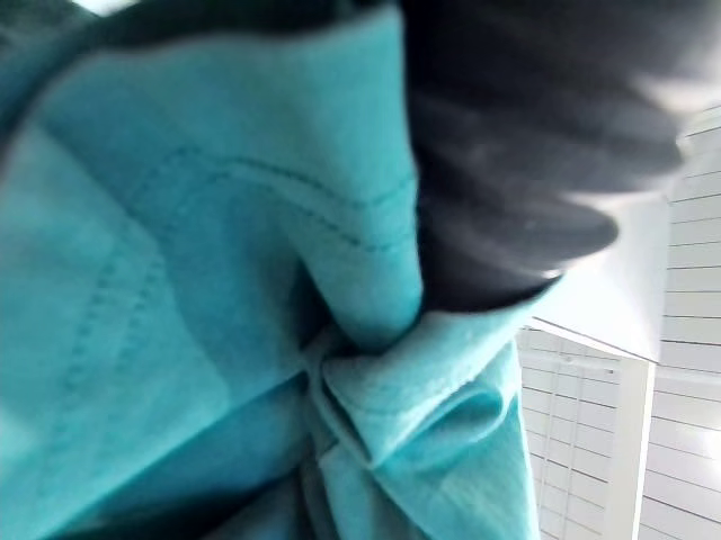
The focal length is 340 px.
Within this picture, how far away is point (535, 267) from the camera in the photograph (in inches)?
2.43

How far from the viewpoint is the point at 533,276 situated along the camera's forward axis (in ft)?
0.203

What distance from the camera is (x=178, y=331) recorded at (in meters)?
0.065

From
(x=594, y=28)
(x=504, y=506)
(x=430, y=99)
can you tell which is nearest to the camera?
(x=594, y=28)

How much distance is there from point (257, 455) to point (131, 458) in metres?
0.023

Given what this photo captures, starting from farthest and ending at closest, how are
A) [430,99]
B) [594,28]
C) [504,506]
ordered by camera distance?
[504,506]
[430,99]
[594,28]

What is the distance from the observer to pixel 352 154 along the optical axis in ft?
0.162

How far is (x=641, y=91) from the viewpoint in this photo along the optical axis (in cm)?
4.8

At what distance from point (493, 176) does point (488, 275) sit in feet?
0.058

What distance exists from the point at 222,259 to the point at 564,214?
62 millimetres

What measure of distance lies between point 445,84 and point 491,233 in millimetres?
25

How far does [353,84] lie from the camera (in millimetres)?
43

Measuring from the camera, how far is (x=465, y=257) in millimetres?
63

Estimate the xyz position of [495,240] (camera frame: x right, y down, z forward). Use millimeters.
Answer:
(23, -7, 61)

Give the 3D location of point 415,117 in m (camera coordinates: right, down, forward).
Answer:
(0.007, -0.025, 0.053)

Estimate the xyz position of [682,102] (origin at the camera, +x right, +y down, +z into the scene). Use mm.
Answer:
(44, -25, 47)

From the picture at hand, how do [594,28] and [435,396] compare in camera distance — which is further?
[435,396]

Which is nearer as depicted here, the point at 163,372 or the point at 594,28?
the point at 594,28

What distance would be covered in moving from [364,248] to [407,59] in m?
0.027

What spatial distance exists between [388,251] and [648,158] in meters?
0.044

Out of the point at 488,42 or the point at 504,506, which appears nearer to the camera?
the point at 488,42

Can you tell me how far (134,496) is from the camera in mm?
67

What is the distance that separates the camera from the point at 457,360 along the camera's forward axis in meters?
0.063
